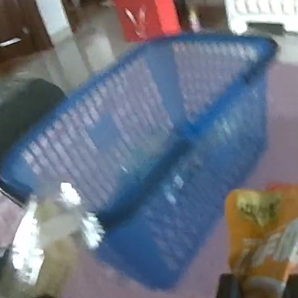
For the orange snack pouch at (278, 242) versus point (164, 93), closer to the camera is the orange snack pouch at (278, 242).
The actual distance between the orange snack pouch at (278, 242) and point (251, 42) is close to 275 mm.
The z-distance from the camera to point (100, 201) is 383 mm.
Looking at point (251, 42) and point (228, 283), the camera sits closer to point (228, 283).
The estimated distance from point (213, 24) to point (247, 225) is 2080 mm.
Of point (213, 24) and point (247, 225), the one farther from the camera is point (213, 24).
